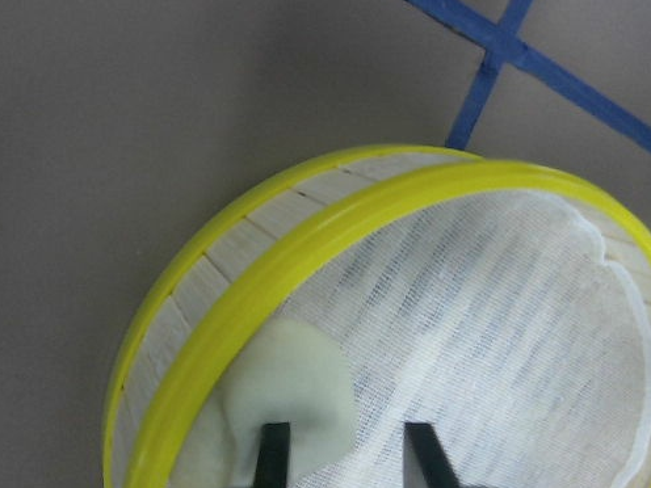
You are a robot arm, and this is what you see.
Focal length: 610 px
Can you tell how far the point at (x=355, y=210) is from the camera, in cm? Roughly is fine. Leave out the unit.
16
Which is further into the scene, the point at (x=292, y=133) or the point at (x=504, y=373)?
point at (x=504, y=373)
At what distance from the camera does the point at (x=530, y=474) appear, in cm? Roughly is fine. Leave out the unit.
27
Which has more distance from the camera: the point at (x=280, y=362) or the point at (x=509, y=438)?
point at (x=509, y=438)
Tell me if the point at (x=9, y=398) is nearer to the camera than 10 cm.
no
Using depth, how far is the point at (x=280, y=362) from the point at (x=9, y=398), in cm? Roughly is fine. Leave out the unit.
10
